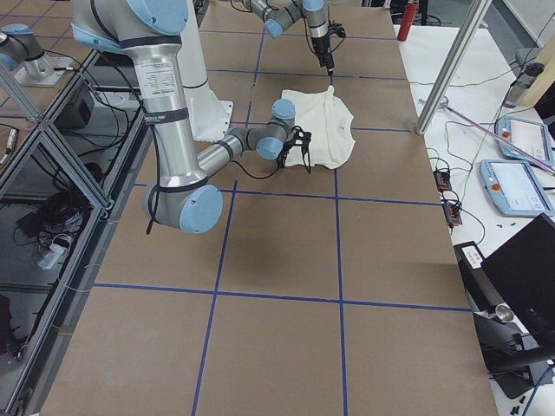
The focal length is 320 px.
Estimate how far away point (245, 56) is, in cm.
178.7
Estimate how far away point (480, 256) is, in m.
1.127
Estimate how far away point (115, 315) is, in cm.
97.9
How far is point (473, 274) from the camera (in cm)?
109.6
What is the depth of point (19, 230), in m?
1.960
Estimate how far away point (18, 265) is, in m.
1.851
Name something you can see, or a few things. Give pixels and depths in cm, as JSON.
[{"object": "aluminium frame rack", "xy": [82, 133], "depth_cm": 245.2}, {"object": "black monitor", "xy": [519, 278], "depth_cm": 88.1}, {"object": "reacher grabber stick", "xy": [445, 104], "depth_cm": 169.3}, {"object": "black box under rack", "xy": [75, 114], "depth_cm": 241.1}, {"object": "red cylinder bottle", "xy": [410, 13], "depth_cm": 196.1}, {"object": "grey aluminium frame post", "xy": [448, 74], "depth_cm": 118.5}]
